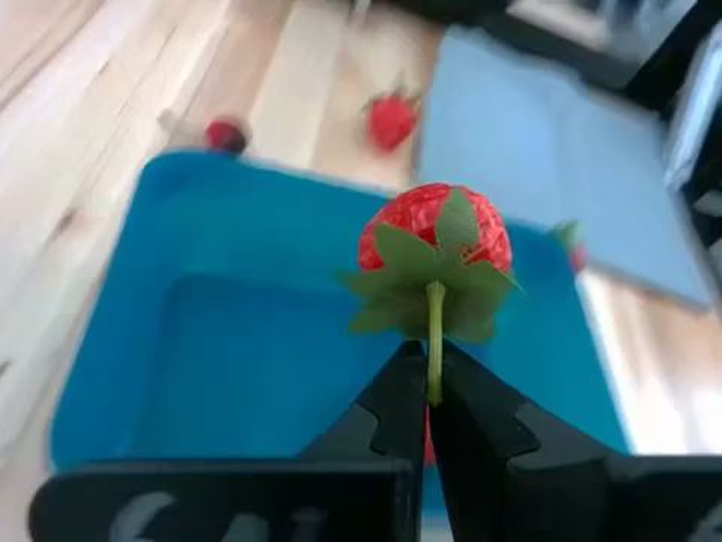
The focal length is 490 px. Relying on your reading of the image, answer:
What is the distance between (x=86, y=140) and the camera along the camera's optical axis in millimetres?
260

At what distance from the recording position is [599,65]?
50.6 cm

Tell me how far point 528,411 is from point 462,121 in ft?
1.134

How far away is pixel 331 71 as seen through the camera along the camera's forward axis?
0.370 meters

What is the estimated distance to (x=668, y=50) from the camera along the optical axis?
47.2 cm

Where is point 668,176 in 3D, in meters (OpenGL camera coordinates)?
(0.287, 0.088, -0.441)

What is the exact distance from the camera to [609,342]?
29.9cm

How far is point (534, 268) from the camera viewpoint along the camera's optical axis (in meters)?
0.238

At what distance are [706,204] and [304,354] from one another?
596 millimetres

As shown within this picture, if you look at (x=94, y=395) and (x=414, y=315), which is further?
(x=94, y=395)

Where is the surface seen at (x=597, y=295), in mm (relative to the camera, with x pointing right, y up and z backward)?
(159, -17, -321)

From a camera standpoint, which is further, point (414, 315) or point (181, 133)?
point (181, 133)

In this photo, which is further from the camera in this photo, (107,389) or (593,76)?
(593,76)

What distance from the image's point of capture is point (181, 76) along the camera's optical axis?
31.2 cm

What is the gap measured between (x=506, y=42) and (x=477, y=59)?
0.175 feet

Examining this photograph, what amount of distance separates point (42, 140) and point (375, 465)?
0.928 ft

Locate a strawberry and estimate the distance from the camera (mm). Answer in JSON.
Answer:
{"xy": [435, 247], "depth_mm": 103}

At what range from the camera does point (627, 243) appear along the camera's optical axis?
0.361m
